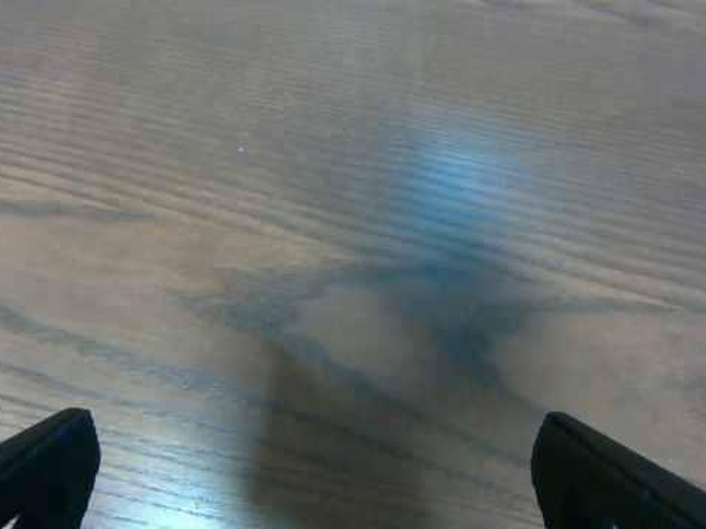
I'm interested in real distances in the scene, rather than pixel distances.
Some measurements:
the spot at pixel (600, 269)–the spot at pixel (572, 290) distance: 0.7 inches.
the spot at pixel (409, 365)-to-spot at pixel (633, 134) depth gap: 2.2 inches.
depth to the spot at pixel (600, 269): 9.3 inches.
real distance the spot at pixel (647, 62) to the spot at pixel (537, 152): 3.9 inches.
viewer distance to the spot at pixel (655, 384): 8.6 inches.
